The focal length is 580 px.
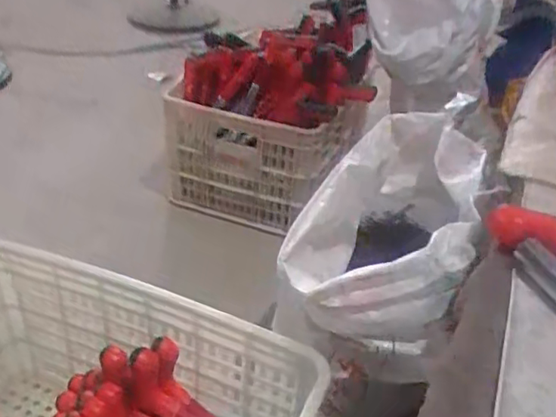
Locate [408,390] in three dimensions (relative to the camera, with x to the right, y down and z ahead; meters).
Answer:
(0.197, 0.274, 0.875)

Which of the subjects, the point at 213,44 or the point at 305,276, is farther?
the point at 213,44

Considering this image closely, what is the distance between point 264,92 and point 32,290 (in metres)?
0.749

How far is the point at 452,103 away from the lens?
1.410 m

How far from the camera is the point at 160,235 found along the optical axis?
162.6 cm

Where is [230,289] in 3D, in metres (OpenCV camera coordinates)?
(-0.132, 0.224, 1.601)

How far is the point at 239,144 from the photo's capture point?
138.2cm

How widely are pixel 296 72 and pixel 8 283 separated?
2.563 feet

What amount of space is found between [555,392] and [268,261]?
1.130 meters

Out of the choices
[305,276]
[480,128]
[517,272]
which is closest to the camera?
[517,272]

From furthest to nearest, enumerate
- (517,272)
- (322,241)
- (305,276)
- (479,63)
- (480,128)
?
(480,128) → (479,63) → (322,241) → (305,276) → (517,272)

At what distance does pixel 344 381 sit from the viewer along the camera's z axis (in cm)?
84.6

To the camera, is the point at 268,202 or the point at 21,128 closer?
the point at 268,202

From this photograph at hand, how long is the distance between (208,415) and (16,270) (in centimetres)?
38.3

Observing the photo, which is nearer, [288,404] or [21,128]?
[288,404]

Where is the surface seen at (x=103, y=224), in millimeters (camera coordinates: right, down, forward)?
(-525, 49, 1747)

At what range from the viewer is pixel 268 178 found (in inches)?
56.65

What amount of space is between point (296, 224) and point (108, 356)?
1.139 feet

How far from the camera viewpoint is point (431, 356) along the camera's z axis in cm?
75.6

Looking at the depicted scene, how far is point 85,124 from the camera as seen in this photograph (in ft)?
5.874

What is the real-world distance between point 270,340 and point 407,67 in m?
0.861

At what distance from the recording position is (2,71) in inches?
75.62

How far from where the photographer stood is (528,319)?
0.484 m
